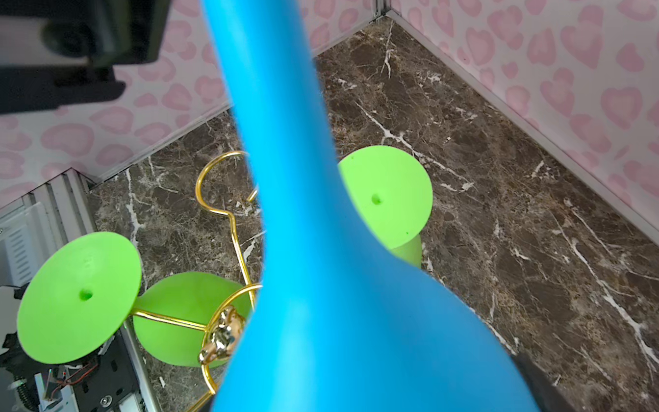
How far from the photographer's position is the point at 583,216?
0.475m

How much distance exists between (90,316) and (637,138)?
2.110 feet

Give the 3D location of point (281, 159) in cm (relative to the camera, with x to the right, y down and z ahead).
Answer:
(-0.6, -0.6, 4.7)

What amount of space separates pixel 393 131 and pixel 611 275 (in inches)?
16.33

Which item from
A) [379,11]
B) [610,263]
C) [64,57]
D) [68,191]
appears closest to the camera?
[64,57]

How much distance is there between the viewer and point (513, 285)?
46.1 cm

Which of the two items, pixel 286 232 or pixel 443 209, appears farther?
pixel 443 209

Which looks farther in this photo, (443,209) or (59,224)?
(59,224)

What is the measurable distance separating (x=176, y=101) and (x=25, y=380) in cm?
47.3

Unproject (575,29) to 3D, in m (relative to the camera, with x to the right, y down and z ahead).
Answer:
(0.355, -0.239, 0.411)

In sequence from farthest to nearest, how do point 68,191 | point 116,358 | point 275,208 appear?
point 68,191
point 116,358
point 275,208

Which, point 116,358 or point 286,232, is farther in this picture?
point 116,358

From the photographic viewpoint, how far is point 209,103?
75.7cm

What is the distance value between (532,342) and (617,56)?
387mm

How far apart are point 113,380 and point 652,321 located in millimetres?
759

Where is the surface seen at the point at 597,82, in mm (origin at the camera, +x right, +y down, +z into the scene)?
(398, -172, 421)

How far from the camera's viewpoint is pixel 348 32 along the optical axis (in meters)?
0.804

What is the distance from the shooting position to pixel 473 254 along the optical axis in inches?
19.33

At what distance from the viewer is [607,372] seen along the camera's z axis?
39.5 cm

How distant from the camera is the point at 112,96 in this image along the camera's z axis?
11.3 cm

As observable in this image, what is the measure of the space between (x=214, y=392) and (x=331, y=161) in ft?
0.250

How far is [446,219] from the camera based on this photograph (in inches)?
20.53

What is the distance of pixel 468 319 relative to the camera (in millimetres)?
70
